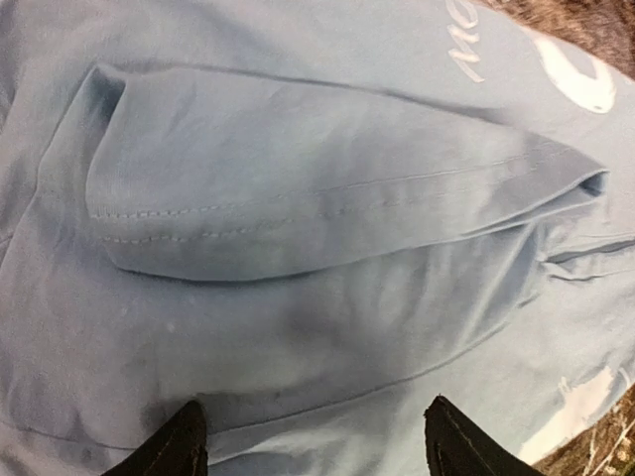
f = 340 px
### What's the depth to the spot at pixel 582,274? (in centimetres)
14.2

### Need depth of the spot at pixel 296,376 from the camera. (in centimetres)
10.1

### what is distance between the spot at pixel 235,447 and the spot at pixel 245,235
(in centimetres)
7.0

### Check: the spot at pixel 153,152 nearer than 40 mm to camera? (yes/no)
no

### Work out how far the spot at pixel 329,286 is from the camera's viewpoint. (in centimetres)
10.5

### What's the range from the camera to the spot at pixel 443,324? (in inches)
4.5

